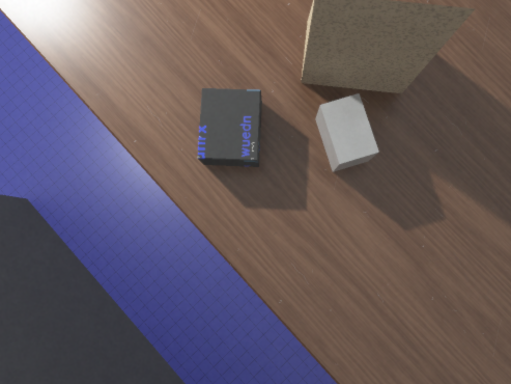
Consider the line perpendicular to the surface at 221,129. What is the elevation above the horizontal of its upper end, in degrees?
approx. 90 degrees

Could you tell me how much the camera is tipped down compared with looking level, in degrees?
approx. 84 degrees

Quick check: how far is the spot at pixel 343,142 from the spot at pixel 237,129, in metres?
approx. 0.091 meters

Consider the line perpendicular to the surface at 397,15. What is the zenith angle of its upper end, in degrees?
approx. 90 degrees

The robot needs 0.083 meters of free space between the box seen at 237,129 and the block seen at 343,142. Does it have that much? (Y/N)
N

